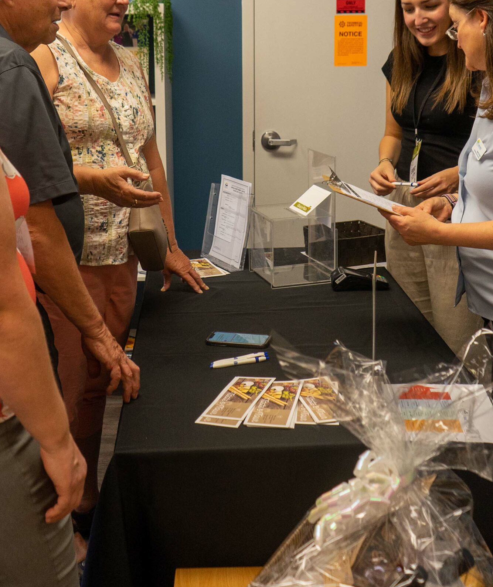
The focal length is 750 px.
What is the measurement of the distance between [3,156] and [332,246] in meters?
1.49

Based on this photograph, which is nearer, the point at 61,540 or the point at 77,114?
the point at 61,540

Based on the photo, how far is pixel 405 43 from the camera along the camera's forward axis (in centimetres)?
243

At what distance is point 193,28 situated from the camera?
3822mm

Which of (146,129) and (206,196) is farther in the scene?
(206,196)

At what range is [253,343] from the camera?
70.4 inches

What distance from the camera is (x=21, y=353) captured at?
2.97 ft

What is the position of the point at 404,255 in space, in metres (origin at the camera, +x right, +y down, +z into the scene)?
(0.51, -0.12, 2.44)

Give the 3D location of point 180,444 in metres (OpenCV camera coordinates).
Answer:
(-0.12, 0.26, 1.33)

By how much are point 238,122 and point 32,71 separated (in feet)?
8.72

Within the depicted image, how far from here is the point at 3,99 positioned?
1330mm

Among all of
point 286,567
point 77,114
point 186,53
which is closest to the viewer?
point 286,567

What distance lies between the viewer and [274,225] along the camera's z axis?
7.38 feet

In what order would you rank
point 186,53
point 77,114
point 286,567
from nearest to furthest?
point 286,567 < point 77,114 < point 186,53

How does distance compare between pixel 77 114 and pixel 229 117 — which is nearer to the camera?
pixel 77 114

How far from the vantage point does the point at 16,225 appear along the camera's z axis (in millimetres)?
1103

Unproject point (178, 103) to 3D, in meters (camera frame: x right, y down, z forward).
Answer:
(-0.36, -1.00, 3.93)

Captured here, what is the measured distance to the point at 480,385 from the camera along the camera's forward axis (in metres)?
1.04

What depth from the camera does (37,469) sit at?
3.23 ft

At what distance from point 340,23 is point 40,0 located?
2.60 meters

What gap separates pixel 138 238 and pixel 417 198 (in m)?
0.91

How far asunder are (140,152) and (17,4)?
0.88m

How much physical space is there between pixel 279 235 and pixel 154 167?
1.64 ft
